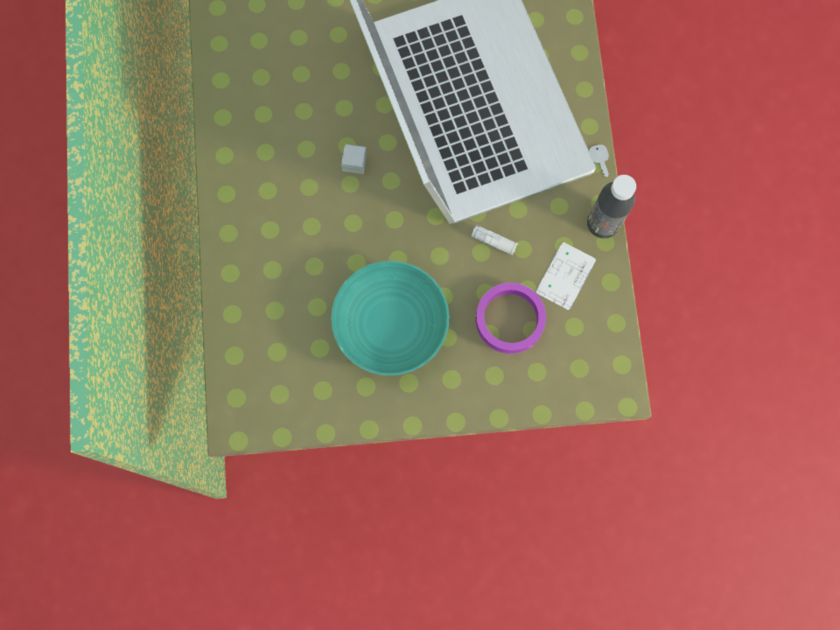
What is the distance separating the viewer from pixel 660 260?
2.18 m

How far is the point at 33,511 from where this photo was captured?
2052 mm

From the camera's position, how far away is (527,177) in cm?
149.9

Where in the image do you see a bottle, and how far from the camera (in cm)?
(612, 206), 137.9 cm

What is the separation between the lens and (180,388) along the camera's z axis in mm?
1712

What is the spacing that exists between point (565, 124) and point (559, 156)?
5.0 centimetres

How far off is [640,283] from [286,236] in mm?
947

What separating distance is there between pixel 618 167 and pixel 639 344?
863 mm

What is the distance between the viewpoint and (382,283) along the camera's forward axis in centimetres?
146.0

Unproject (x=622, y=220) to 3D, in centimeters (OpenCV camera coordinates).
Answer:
(27.7, -13.0, 142.0)

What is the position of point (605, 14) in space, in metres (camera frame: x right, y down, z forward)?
(0.413, -0.671, 2.316)

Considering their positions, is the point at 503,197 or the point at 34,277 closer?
the point at 503,197

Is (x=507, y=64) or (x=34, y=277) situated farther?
(x=34, y=277)

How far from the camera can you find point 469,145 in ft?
4.95

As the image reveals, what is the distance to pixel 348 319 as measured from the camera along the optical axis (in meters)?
1.45

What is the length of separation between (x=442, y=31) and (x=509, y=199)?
280 millimetres

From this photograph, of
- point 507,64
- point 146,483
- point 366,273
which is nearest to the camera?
point 366,273

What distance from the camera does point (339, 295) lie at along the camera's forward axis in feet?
4.68

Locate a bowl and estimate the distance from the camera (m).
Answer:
(390, 318), 1.457 m
